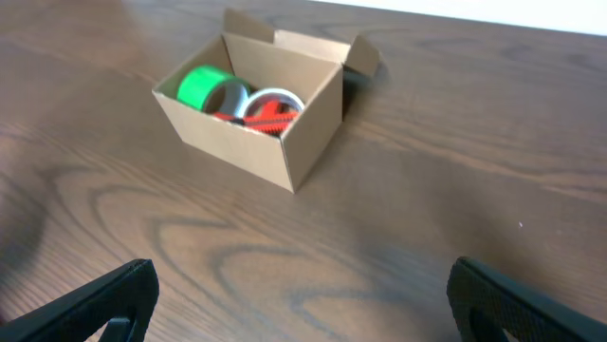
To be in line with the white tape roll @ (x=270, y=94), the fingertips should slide 0.042 meters left.
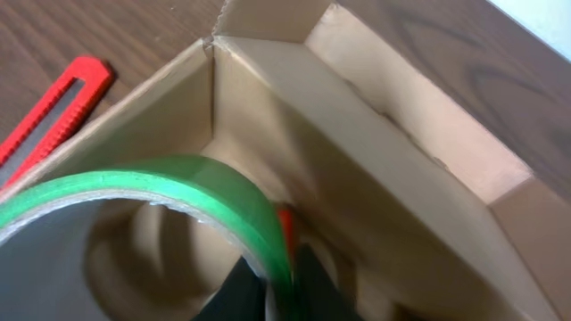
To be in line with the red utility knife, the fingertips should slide 0.143 meters left.
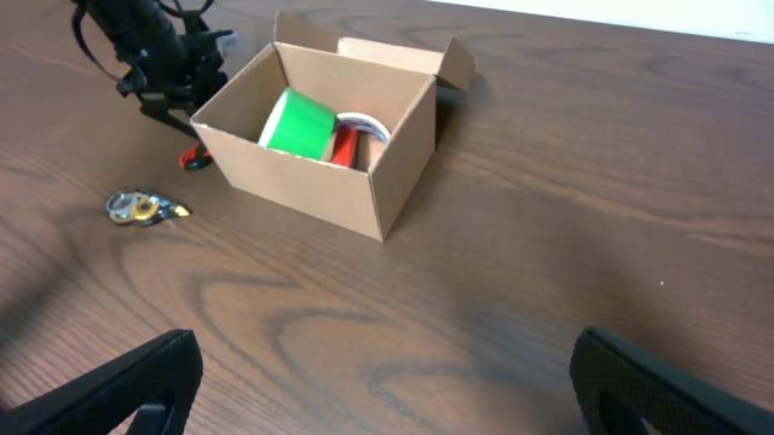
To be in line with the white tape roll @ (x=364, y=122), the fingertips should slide 0.022 meters left.
